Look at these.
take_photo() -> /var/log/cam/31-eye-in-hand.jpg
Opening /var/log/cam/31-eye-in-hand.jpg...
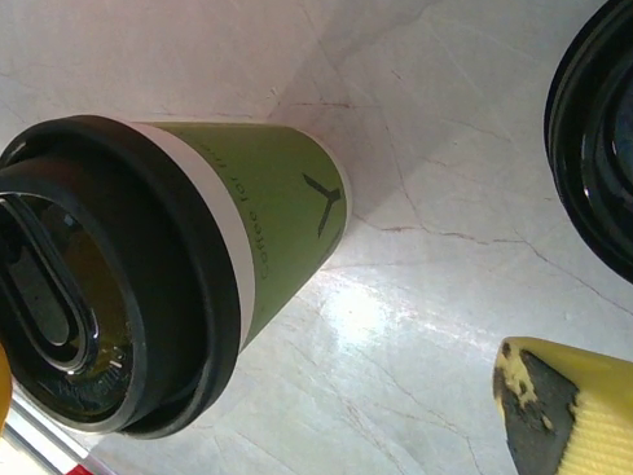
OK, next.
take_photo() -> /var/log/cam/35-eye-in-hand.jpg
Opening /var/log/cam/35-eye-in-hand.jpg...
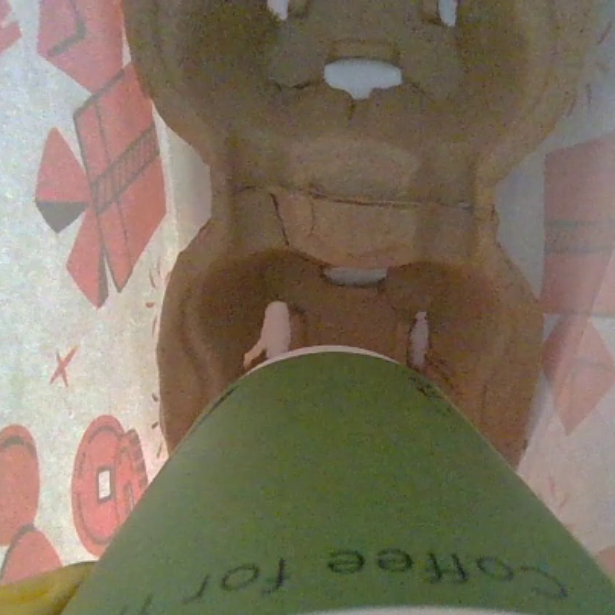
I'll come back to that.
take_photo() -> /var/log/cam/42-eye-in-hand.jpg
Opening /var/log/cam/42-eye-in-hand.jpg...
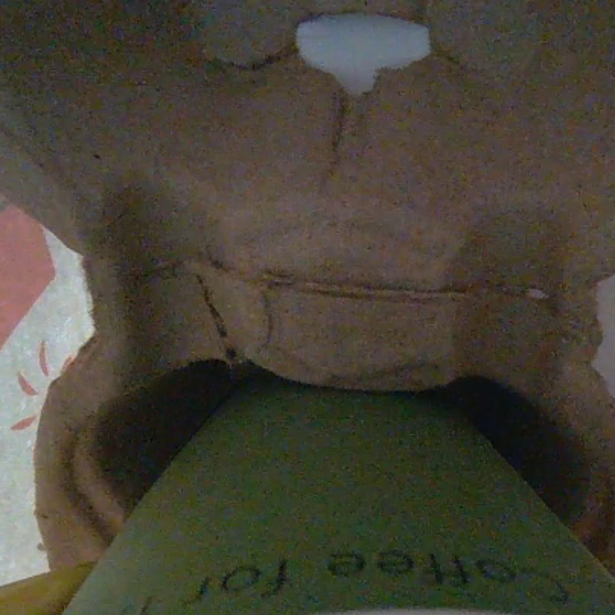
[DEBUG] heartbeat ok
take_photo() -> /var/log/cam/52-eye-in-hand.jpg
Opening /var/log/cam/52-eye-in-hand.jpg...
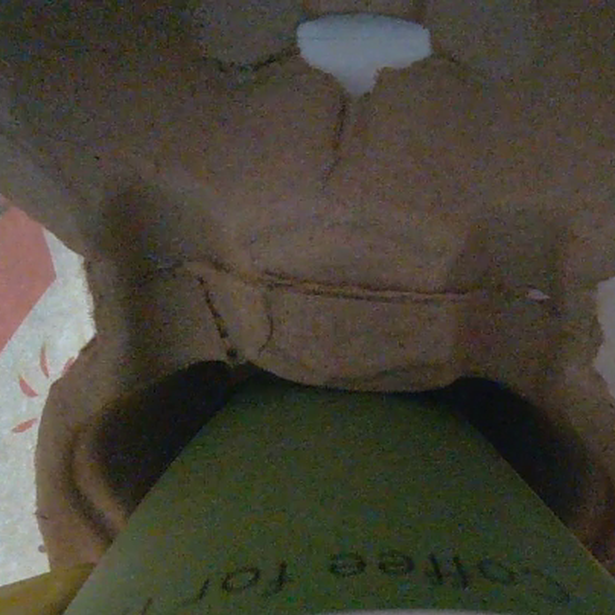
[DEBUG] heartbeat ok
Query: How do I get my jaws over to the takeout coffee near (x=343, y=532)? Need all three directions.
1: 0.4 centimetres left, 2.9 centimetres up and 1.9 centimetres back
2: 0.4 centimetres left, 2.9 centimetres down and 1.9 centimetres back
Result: 1
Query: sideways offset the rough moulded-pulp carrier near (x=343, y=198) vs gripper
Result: 0.5 centimetres left
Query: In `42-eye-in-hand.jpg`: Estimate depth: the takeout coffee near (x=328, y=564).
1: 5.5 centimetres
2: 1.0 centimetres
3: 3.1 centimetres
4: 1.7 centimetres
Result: 1
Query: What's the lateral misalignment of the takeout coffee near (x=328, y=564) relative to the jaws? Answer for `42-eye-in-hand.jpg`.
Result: 0.5 centimetres left
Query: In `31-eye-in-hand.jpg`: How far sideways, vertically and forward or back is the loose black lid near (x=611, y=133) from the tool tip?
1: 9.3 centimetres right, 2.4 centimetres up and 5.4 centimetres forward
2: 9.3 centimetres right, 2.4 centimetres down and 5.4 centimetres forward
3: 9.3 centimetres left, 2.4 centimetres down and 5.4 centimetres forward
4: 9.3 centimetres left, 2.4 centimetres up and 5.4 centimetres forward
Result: 1
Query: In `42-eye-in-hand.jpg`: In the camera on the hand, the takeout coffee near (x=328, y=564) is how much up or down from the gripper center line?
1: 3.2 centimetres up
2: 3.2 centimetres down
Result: 1
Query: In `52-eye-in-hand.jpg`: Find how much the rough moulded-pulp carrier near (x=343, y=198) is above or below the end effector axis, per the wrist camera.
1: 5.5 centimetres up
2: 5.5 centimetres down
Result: 1
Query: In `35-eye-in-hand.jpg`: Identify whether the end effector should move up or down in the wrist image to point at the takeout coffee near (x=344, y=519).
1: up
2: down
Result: 1
